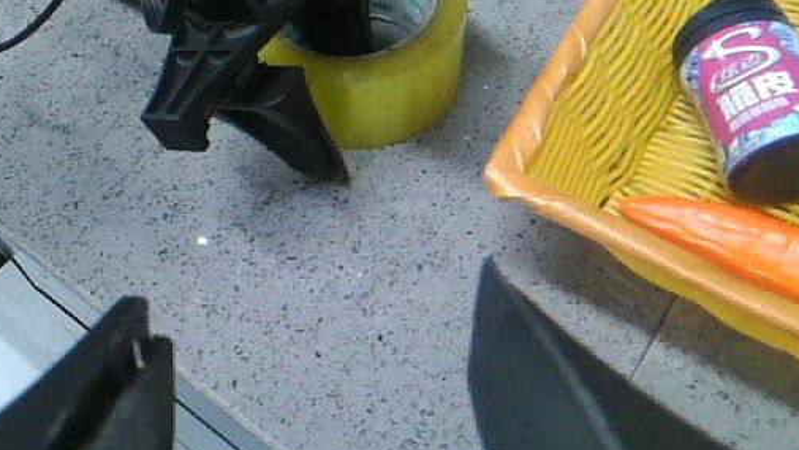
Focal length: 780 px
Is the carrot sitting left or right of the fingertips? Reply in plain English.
That's right.
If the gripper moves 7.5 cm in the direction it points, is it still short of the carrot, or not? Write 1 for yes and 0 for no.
1
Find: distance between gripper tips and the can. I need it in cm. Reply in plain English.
Roughly 27.8 cm.
